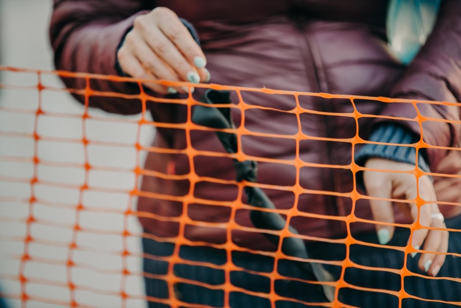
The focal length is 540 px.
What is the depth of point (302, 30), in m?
0.67
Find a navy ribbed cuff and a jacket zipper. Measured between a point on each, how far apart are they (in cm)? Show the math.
Navy ribbed cuff: at (390, 150), depth ~ 59.7 cm
Jacket zipper: at (325, 106), depth ~ 65.3 cm
Gap across the image ~ 8.3 cm
Depth gap = 65.3 - 59.7 = 5.6 cm
Total distance = sqrt(gap across the image**2 + depth gap**2) = sqrt(8.3**2 + 5.6**2) = 10.0 cm
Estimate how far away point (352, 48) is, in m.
0.66
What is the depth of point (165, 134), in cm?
73.0
